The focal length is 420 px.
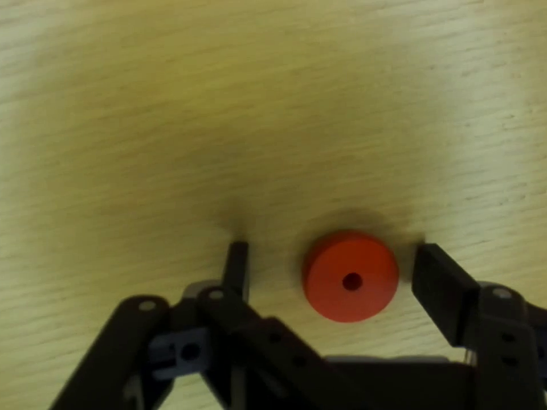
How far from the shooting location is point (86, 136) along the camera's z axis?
14.6 centimetres

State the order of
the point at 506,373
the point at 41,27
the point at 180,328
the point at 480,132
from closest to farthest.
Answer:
the point at 506,373 → the point at 180,328 → the point at 41,27 → the point at 480,132

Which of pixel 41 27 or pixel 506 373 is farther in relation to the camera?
pixel 41 27

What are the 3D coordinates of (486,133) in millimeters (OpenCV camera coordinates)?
(79, -27, 160)

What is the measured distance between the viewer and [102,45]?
13.8cm

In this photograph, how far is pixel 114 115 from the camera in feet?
0.476

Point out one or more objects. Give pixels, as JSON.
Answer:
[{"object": "red ring", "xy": [351, 295]}]

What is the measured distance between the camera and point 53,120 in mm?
143

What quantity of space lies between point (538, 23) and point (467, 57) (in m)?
0.026

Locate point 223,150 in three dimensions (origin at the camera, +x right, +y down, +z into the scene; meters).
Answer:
(-0.018, -0.020, 0.152)

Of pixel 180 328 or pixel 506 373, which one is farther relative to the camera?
pixel 180 328

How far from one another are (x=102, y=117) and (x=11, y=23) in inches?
1.57

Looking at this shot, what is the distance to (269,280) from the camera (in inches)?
6.62

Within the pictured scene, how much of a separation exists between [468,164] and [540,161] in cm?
2.8

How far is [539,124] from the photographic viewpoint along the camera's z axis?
161 mm

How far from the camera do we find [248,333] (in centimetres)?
9.5

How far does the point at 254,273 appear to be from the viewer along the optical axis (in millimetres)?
167

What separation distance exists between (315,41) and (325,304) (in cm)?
9.6
